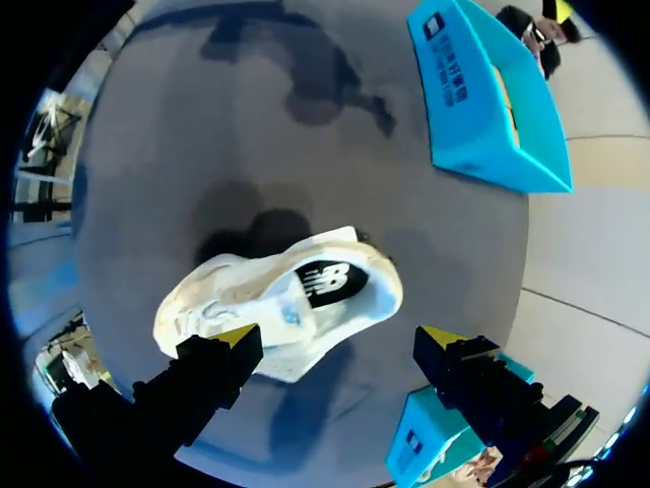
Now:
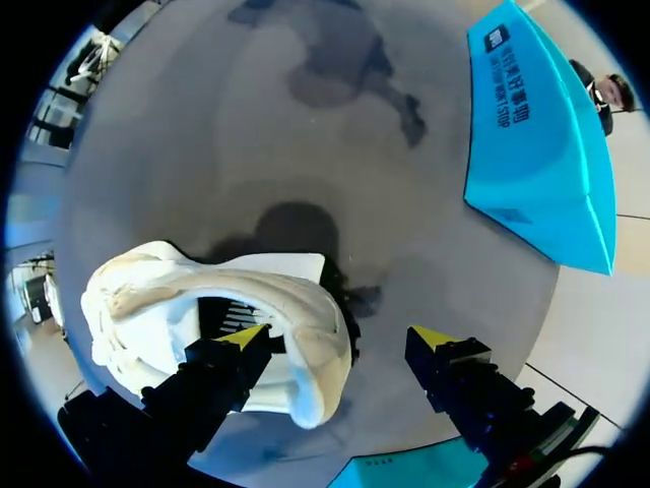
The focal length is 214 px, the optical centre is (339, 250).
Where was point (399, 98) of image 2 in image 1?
[369, 101]
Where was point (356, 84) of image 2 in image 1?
[337, 99]
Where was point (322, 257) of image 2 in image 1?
[352, 227]
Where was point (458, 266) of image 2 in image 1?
[441, 213]
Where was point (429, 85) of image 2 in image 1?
[388, 84]
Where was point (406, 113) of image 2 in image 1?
[378, 112]
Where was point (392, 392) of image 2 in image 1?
[422, 322]
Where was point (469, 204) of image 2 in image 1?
[438, 167]
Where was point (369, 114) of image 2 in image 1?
[352, 120]
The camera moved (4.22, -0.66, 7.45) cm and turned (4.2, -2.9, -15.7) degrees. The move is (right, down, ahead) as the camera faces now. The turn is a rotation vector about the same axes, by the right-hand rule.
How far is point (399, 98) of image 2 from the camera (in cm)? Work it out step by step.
Match in image 1: (369, 101)
Lens distortion: too large to triangulate
Depth ≈ 17.6 cm
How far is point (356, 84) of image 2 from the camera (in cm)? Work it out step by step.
Match in image 1: (337, 99)
Lens distortion: too large to triangulate
Depth ≈ 16.8 cm
